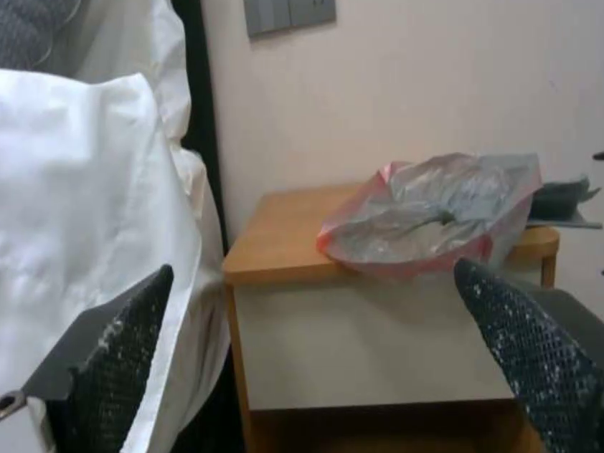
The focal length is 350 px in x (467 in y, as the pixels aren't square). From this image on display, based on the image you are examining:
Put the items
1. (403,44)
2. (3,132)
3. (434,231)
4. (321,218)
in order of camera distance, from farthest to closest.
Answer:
(403,44) → (321,218) → (434,231) → (3,132)

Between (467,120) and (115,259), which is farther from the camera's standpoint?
(467,120)

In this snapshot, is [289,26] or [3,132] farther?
[289,26]

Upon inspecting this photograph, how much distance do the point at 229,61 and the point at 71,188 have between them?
580mm

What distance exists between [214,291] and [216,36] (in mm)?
381

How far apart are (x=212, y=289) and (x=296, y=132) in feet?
1.00

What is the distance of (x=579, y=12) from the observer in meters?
0.65

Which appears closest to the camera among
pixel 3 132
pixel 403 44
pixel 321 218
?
pixel 3 132

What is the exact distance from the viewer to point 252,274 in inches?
17.00

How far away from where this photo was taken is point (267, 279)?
0.43m

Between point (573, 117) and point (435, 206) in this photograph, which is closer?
point (435, 206)

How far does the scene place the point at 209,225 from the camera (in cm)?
61.2

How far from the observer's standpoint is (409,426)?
0.74 metres

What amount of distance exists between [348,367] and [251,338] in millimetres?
134

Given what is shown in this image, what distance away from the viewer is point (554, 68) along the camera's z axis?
674 millimetres

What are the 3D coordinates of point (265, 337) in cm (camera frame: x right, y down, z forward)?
(-5.0, 11.3, 46.7)

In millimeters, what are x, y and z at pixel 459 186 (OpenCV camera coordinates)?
(210, -40, 481)

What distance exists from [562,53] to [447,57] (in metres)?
0.20

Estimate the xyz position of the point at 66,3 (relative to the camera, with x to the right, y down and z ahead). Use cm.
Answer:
(-28.8, -20.5, 41.6)

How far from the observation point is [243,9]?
675mm

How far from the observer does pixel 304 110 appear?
28.09 inches

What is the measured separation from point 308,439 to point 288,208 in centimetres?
37.7

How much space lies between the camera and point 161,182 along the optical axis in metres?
0.19
